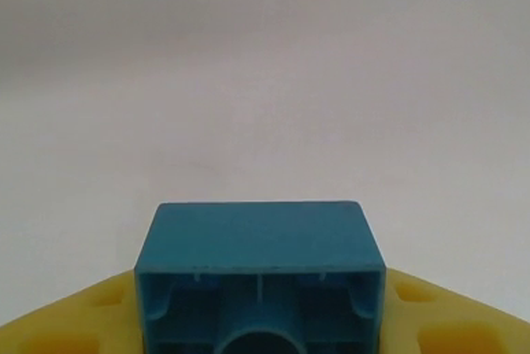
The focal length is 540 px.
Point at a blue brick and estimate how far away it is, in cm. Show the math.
Location: (260, 295)
Endpoints: (140, 315), (380, 315)
Size in pixels = 380 - 140 = 240 px
Physical size: about 3.1 cm
Distance = focal length * physical size / size in pixels = 540 * 3.1 / 240 = 7.0 cm
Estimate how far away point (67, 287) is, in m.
0.21
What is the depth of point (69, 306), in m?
0.08
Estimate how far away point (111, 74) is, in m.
0.22
